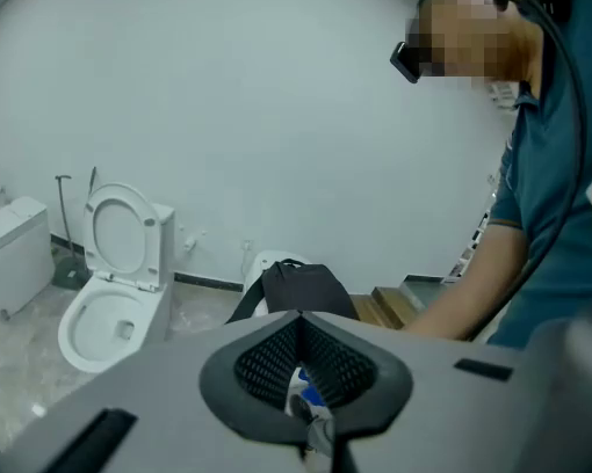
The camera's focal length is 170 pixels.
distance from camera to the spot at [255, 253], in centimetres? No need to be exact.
117 cm or so.

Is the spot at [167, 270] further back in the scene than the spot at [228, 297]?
No.

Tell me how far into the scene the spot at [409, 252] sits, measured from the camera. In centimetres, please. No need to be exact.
The spot at [409, 252] sits about 146 cm away.

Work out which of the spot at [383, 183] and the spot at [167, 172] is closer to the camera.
Should be the spot at [167, 172].

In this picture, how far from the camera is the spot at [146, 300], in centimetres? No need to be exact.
Depth: 58 cm.

